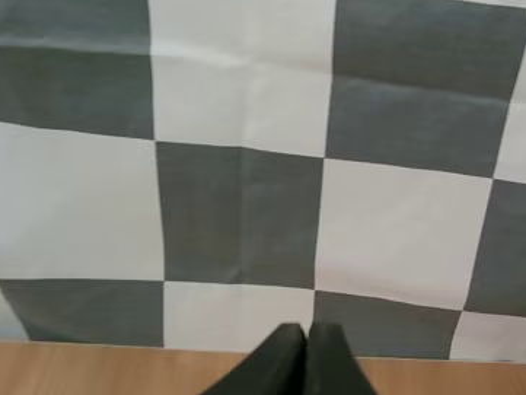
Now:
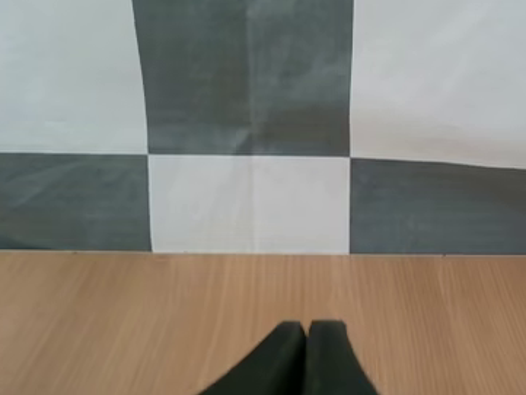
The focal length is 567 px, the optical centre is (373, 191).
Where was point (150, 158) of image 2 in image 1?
[165, 283]
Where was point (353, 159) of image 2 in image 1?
[316, 291]
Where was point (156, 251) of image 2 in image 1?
[167, 347]
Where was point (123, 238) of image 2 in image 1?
[142, 337]
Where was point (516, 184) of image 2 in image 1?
[435, 315]
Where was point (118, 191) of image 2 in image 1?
[140, 304]
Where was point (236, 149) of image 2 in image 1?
[230, 280]
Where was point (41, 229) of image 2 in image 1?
[81, 328]
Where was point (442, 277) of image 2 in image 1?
[375, 380]
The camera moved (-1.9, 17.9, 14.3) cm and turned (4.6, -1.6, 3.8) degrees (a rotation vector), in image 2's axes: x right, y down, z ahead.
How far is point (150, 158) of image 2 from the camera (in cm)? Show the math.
In image 1: (165, 283)
Lens distortion: small
Without the rotation = (165, 283) rotated by (-4.6, 1.6, -3.8) degrees = (187, 343)
Disparity in y = 343 - 158 = 185 px
Pixels from centre = 343 - 191 = 152 px
Depth = (focal length * move down - pixels from centre * move ahead) / disparity = (567 * 17.9 - 152 * 14.3) / 185 = (10149.3 - 2173.6) / 185 = 7975.7 / 185 = 43.1 cm
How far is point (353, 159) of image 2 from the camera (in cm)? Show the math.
In image 1: (316, 291)
Lens distortion: small
Without the rotation = (316, 291) rotated by (-4.6, 1.6, -3.8) degrees = (339, 342)
Disparity in y = 342 - 159 = 183 px
Pixels from centre = 342 - 191 = 151 px
Depth = (focal length * move down - pixels from centre * move ahead) / disparity = (567 * 17.9 - 151 * 14.3) / 183 = (10149.3 - 2159.3) / 183 = 7990 / 183 = 43.7 cm
